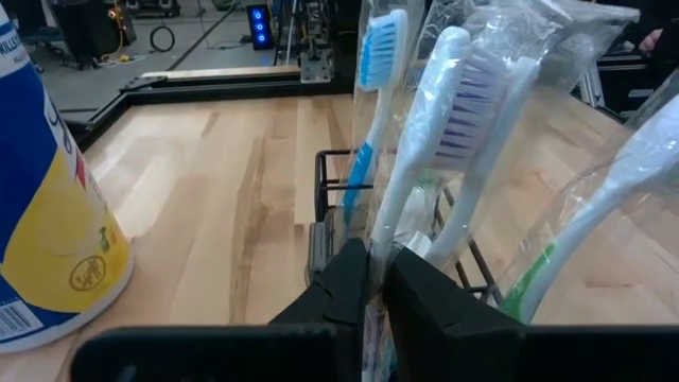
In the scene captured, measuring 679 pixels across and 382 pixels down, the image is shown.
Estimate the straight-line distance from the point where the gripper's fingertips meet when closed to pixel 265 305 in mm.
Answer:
164

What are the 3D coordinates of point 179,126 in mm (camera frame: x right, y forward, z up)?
(-241, 507, 101)

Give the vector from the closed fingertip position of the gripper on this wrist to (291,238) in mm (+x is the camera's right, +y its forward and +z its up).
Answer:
(-56, 196, -19)

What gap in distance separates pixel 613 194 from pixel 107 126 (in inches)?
22.87

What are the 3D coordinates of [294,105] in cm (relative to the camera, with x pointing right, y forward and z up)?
(-8.0, 56.9, 14.8)

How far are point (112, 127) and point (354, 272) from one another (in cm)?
55.4

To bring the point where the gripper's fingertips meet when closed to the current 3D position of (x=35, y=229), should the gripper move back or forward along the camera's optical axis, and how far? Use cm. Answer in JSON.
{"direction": "forward", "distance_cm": 8.3}

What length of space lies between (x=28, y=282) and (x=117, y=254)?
54mm

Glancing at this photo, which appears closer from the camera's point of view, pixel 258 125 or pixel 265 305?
pixel 265 305

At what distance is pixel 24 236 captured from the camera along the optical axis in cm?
18.9

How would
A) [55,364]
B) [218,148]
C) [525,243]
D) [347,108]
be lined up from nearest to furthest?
[55,364]
[525,243]
[218,148]
[347,108]

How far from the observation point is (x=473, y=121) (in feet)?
0.301

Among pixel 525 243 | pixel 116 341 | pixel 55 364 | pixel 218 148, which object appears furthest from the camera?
pixel 218 148

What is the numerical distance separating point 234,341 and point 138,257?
0.303 metres

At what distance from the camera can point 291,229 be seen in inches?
12.42

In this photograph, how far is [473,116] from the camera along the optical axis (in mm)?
91

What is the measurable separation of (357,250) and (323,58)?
1.762 feet

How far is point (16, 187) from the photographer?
7.06 inches

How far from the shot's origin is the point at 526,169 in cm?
39.2

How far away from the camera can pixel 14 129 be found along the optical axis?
0.175m

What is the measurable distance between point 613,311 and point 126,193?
1.468 ft

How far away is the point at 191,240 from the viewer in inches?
12.03

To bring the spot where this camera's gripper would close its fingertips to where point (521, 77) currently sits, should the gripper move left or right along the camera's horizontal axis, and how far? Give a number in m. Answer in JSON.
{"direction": "right", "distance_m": 0.037}

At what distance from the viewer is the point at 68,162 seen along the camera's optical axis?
0.206m

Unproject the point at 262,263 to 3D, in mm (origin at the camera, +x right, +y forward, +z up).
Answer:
(-65, 282, -56)

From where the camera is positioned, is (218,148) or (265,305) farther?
(218,148)

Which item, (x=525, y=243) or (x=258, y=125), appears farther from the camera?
(x=258, y=125)
